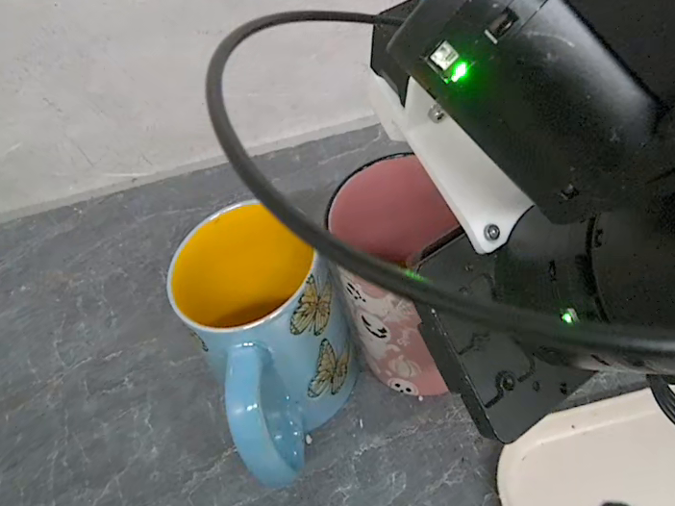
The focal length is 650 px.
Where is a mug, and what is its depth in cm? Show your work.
Pixel: (251, 292)
Opposite edges: (217, 213), (316, 428)
Size in pixels = √((316 − 217)² + (428 − 213)²) = 237 px
True size ≈ 13.2 cm
Distance = focal length × true size ÷ size in pixels = 650 × 13.2 ÷ 237 = 36.2 cm
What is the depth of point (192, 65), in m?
0.561
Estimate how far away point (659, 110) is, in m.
0.129
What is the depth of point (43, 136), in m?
0.579
